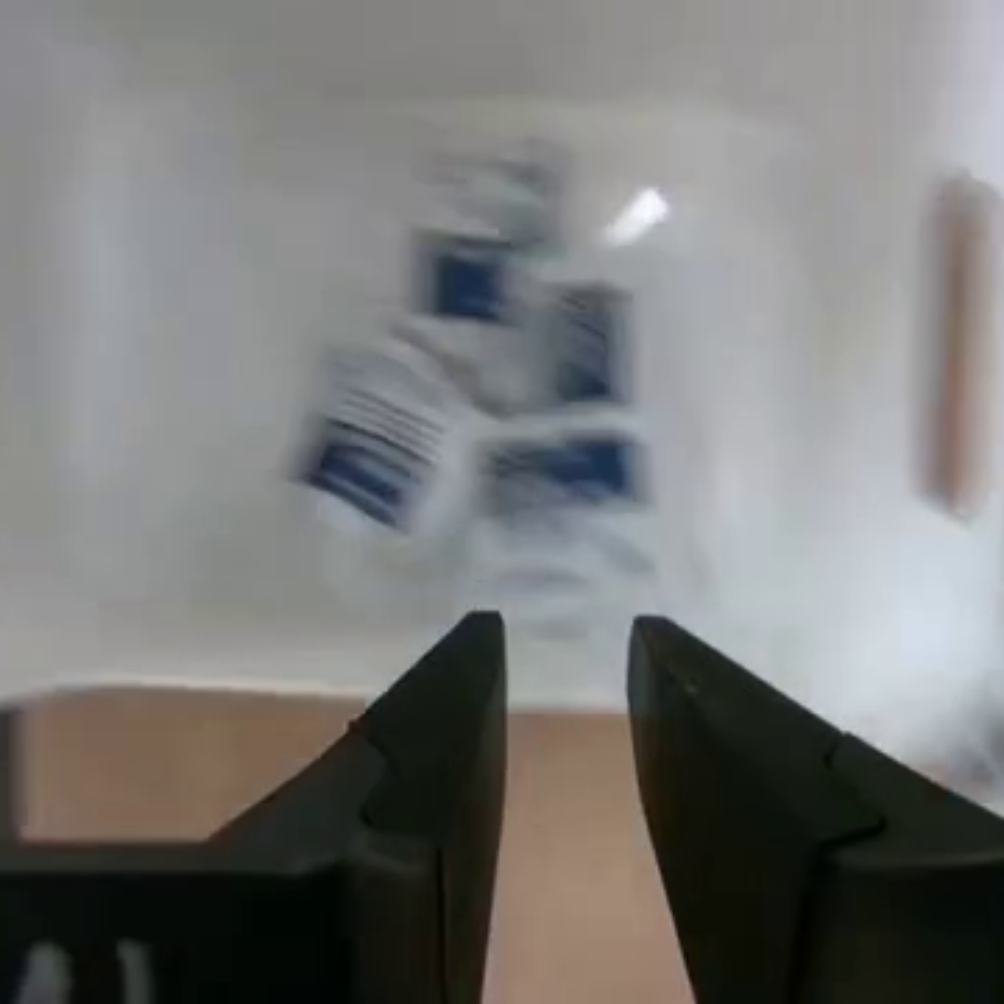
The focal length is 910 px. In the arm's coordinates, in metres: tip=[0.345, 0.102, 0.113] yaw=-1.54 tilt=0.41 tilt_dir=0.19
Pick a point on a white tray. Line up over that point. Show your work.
White tray: at (168, 149)
Where the gripper would land: (581, 616)
Gap right in the image ≈ -0.093 m
Gap up in the image ≈ 0.107 m
Image right, in the arm's axes = (cos(yaw), sin(yaw)) = (cos(-1.54), sin(-1.54)) = (0.031, -1.000)
Image up, in the arm's axes = (-sin(yaw), cos(yaw)) = (1.000, 0.031)
Move = gap right * image right + gap up * image up = -0.093 * (0.031, -1.000) + 0.107 * (1.000, 0.031) = (0.104, 0.096) m
New position = tip + move = (0.345, 0.102) + (0.104, 0.096) = (0.449, 0.198) m
Distance to move = sqrt(0.104^2 + 0.096^2) = 0.142 m
Lined up to begin with (within 0.02 m)? 0.142 >= 0.02, so no
